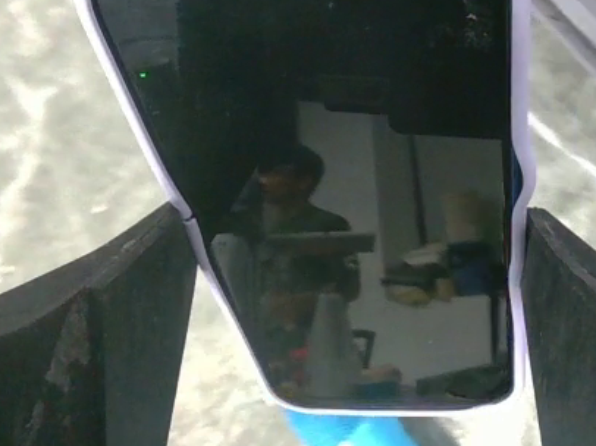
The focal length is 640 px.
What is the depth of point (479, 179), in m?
0.12
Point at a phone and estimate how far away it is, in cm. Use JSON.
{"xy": [307, 13], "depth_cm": 10.5}
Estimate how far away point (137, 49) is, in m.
0.11
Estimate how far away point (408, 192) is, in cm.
12.7
